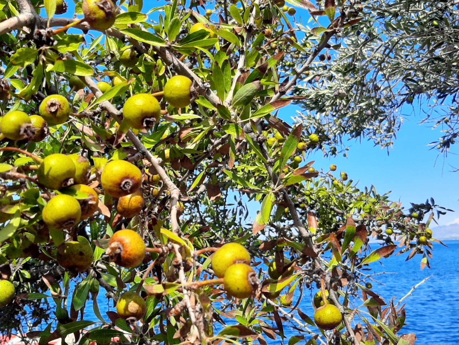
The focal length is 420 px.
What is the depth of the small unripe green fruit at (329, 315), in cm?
39.9
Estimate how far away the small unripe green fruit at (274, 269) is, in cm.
45.5
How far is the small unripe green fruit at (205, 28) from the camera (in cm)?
45.0
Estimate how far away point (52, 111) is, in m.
0.33
